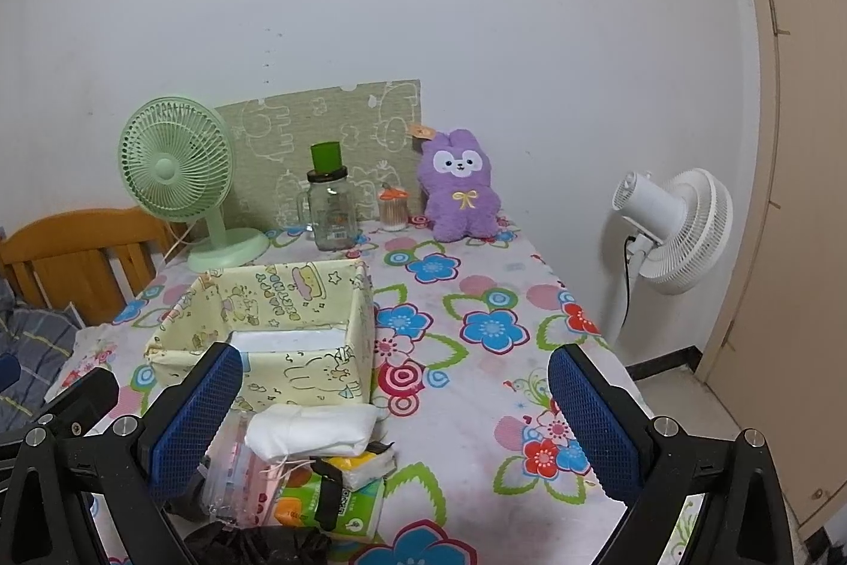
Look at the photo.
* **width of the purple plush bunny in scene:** 11.8 cm
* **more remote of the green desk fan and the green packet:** The green desk fan
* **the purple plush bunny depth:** 65.2 cm
